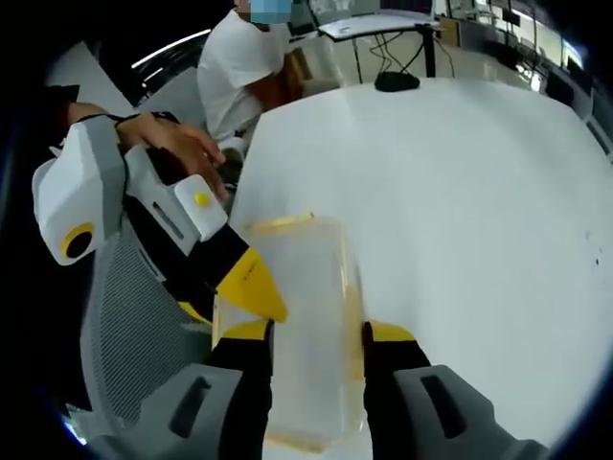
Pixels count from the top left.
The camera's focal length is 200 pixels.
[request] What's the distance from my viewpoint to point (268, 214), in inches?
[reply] Depth: 10.6 inches.
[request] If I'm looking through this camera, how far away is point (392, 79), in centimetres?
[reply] About 31.0 centimetres.
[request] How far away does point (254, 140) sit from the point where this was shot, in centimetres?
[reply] About 38.4 centimetres.
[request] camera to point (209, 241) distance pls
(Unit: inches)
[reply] The depth is 3.6 inches.
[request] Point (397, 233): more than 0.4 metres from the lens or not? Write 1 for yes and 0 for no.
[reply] 0
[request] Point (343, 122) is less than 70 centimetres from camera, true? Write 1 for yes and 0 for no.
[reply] 1
